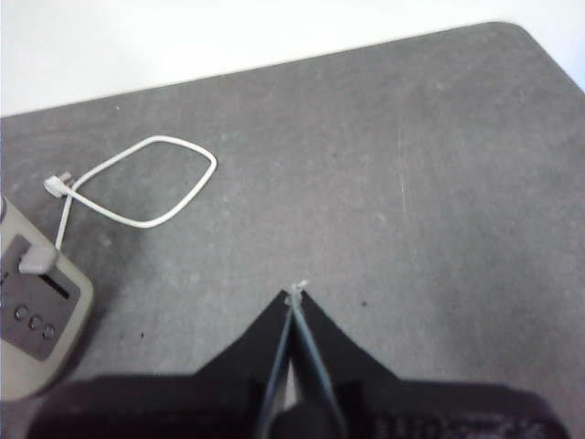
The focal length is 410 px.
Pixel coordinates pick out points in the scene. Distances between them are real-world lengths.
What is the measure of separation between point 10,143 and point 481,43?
2.770 ft

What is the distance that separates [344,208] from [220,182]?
186 mm

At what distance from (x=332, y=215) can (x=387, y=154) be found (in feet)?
0.426

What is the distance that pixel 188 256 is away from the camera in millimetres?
517

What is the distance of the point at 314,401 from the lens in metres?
0.091

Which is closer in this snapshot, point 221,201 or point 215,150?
point 221,201

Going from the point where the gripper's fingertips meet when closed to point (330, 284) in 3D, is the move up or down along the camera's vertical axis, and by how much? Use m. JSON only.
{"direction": "down", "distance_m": 0.049}

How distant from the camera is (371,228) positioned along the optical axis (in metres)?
0.501

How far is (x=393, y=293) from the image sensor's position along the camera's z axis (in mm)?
443

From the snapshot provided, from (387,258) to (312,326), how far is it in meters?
0.382

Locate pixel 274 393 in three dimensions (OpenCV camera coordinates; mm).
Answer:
(-5, 38, 90)

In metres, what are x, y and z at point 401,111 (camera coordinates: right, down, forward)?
(0.155, -0.164, 0.630)

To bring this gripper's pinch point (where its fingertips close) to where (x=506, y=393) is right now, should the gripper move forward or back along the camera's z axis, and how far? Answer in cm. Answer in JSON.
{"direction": "back", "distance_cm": 7.5}

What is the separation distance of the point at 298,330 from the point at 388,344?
0.327 m

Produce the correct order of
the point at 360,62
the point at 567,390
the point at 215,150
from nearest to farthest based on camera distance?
1. the point at 567,390
2. the point at 215,150
3. the point at 360,62

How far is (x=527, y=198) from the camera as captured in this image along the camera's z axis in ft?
1.615

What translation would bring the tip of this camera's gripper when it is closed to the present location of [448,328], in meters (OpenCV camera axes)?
(0.147, 0.084, 0.276)

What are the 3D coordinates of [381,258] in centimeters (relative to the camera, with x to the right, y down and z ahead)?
(9.4, 4.6, 47.3)

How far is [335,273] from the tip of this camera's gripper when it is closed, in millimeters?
341

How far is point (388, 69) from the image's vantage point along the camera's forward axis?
0.706 m

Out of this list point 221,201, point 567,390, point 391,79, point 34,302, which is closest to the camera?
point 567,390

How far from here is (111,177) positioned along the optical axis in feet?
2.079

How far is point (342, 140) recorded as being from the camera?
24.00 inches

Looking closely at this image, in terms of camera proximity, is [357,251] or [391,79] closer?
[357,251]

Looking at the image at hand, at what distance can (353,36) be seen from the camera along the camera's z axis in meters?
0.753

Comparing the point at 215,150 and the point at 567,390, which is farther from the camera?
the point at 215,150

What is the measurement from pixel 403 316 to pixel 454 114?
33.3cm
